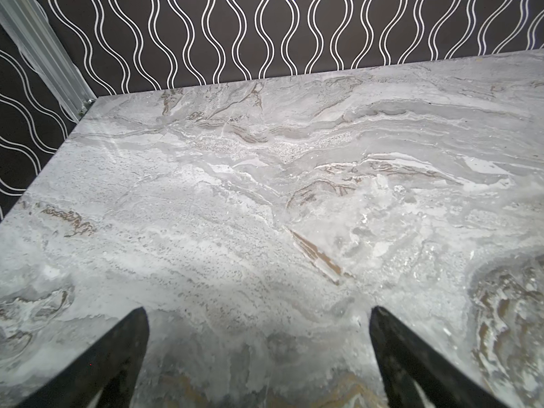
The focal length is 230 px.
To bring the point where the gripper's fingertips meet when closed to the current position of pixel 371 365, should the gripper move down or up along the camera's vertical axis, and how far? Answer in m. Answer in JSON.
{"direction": "down", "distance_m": 0.038}

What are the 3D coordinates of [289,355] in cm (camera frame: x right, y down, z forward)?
(1.0, 8.4, 14.0)

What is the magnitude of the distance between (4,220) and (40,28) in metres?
0.281

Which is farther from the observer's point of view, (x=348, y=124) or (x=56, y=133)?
(x=56, y=133)

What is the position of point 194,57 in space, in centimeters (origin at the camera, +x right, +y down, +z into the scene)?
(-13.0, -22.9, 36.7)

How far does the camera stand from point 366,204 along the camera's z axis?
0.671 ft

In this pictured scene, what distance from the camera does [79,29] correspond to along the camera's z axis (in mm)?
325

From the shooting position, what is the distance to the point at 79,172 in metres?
0.247

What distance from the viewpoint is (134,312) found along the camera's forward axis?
8.8 centimetres

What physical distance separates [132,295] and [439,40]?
54.5 centimetres

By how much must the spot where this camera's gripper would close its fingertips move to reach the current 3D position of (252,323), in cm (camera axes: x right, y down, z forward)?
(-0.8, 2.4, 5.5)

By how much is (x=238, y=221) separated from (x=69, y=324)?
0.443 feet

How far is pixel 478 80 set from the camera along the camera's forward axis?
0.324 metres

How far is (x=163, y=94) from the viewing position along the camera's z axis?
347 mm

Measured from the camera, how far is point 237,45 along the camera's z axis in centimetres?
36.3

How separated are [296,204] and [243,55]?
0.293 metres

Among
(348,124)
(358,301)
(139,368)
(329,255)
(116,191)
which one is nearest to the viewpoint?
(139,368)

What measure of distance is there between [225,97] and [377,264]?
11.39 inches

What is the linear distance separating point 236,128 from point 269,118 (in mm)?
45

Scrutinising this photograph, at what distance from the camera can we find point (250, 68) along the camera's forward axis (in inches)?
15.29

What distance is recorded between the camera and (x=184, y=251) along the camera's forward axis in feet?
0.601

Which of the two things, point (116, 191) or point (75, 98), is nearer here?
point (116, 191)

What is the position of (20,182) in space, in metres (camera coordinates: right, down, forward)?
(-0.339, -0.027, 0.291)

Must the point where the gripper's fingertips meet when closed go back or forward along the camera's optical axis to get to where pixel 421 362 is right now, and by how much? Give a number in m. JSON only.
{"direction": "back", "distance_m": 0.026}

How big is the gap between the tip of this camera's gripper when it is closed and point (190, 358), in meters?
0.075

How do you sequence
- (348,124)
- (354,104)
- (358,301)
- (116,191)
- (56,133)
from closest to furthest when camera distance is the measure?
(358,301)
(116,191)
(348,124)
(354,104)
(56,133)

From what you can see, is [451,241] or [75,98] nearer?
[451,241]
